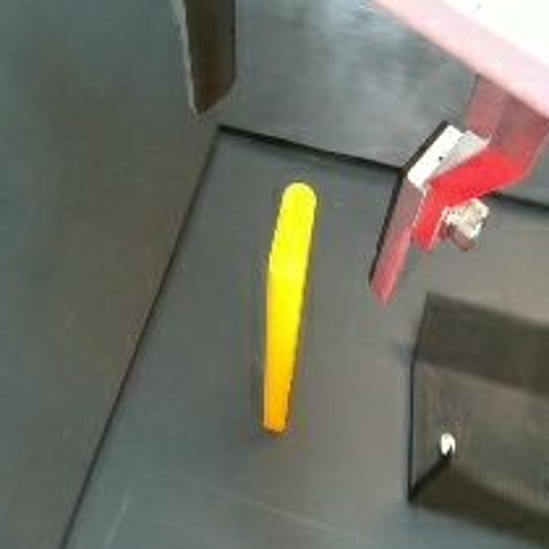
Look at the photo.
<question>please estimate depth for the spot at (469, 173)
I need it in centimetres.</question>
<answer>Somewhere near 9 cm.</answer>
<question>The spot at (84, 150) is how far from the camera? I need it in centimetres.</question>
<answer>Approximately 30 cm.</answer>
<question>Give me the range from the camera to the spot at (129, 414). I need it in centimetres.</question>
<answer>Roughly 29 cm from the viewpoint.</answer>
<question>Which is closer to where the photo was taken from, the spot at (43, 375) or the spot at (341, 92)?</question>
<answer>Pretty sure it's the spot at (43, 375).</answer>
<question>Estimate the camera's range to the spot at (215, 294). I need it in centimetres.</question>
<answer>It's about 34 cm away.</answer>
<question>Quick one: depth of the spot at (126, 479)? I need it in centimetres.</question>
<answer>About 28 cm.</answer>
